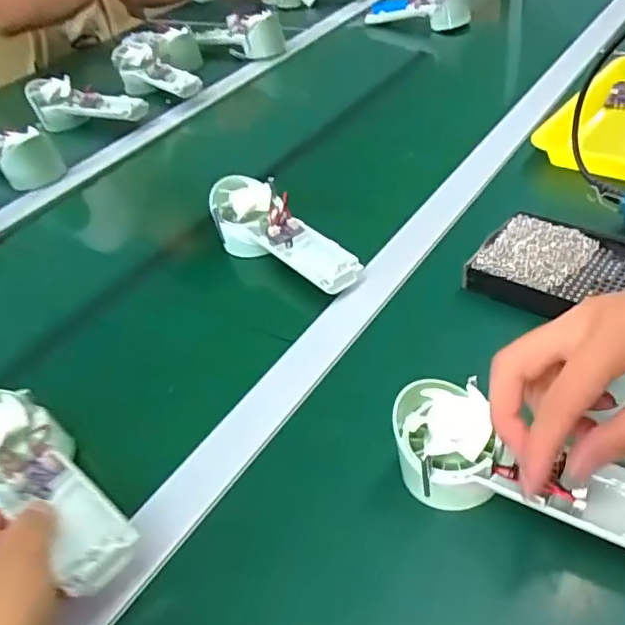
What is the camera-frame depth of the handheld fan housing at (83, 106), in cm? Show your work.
Edges: (32, 111), (145, 100)
Actual size across the view ≈ 15.1 cm
Size in pixels = √((145 - 32)² + (111 - 100)²) = 114 px
Focal length ≈ 580 px
Distance = focal length × actual size / size in pixels = 580 × 15.1 / 114 = 76.8 cm
